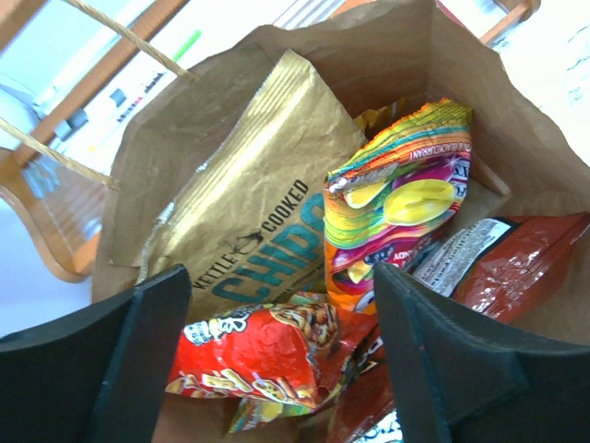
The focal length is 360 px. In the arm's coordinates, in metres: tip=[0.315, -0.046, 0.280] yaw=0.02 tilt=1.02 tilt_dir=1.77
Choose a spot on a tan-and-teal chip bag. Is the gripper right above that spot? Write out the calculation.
Tan-and-teal chip bag: at (249, 212)
Spot straight below the gripper: (325, 271)
Offset right in the picture ~ -0.038 m
Offset up in the picture ~ 0.035 m
Picture right, in the arm's axes = (cos(yaw), sin(yaw)) = (cos(0.02), sin(0.02)) = (1.000, 0.020)
Picture up, in the arm's axes = (-sin(yaw), cos(yaw)) = (-0.020, 1.000)
Move = offset right * picture right + offset up * picture up = -0.038 * (1.000, 0.020) + 0.035 * (-0.020, 1.000) = (-0.039, 0.034) m
Target = tip + move = (0.315, -0.046) + (-0.039, 0.034) = (0.276, -0.012) m
Distance to move = sqrt((-0.039)**2 + 0.034**2) = 0.052 m
Lined up (within 0.02 m)? 0.052 >= 0.02, so no
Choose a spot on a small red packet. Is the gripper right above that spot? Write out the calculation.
Small red packet: at (267, 355)
Spot straight below the gripper: (325, 271)
Offset right in the picture ~ -0.021 m
Offset up in the picture ~ -0.044 m
Picture right, in the arm's axes = (cos(yaw), sin(yaw)) = (cos(0.02), sin(0.02)) = (1.000, 0.020)
Picture up, in the arm's axes = (-sin(yaw), cos(yaw)) = (-0.020, 1.000)
Move = offset right * picture right + offset up * picture up = -0.021 * (1.000, 0.020) + (-0.044) * (-0.020, 1.000) = (-0.020, -0.044) m
Target = tip + move = (0.315, -0.046) + (-0.020, -0.044) = (0.295, -0.090) m
Distance to move = sqrt((-0.020)**2 + (-0.044)**2) = 0.048 m
Lined up (within 0.02 m)? 0.048 >= 0.02, so no
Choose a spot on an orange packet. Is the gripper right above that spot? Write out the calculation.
Orange packet: at (396, 203)
Spot straight below the gripper: (325, 271)
Offset right in the picture ~ 0.047 m
Offset up in the picture ~ 0.041 m
Picture right, in the arm's axes = (cos(yaw), sin(yaw)) = (cos(0.02), sin(0.02)) = (1.000, 0.020)
Picture up, in the arm's axes = (-sin(yaw), cos(yaw)) = (-0.020, 1.000)
Move = offset right * picture right + offset up * picture up = 0.047 * (1.000, 0.020) + 0.041 * (-0.020, 1.000) = (0.046, 0.042) m
Target = tip + move = (0.315, -0.046) + (0.046, 0.042) = (0.361, -0.004) m
Distance to move = sqrt(0.046**2 + 0.042**2) = 0.062 m
Lined up (within 0.02 m)? 0.062 >= 0.02, so no
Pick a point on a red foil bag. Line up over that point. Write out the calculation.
Red foil bag: at (516, 268)
Spot straight below the gripper: (325, 271)
Offset right in the picture ~ 0.101 m
Offset up in the picture ~ 0.000 m
Picture right, in the arm's axes = (cos(yaw), sin(yaw)) = (cos(0.02), sin(0.02)) = (1.000, 0.020)
Picture up, in the arm's axes = (-sin(yaw), cos(yaw)) = (-0.020, 1.000)
Move = offset right * picture right + offset up * picture up = 0.101 * (1.000, 0.020) + 0.000 * (-0.020, 1.000) = (0.101, 0.002) m
Target = tip + move = (0.315, -0.046) + (0.101, 0.002) = (0.416, -0.044) m
Distance to move = sqrt(0.101**2 + 0.002**2) = 0.101 m
Lined up to begin with (within 0.02 m)? 0.101 >= 0.02, so no
